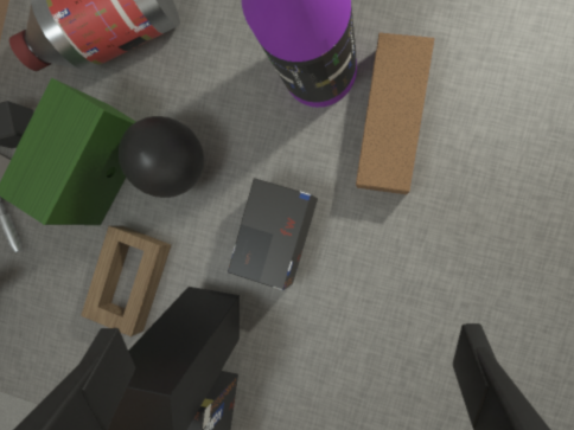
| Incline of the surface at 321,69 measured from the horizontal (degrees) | 90 |
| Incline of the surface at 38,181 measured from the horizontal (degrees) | 0 |
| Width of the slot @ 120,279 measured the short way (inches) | 1.0 |
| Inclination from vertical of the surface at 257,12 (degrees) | 30 |
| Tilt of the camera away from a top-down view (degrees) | 12 |
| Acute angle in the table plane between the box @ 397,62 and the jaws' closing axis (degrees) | 81 |
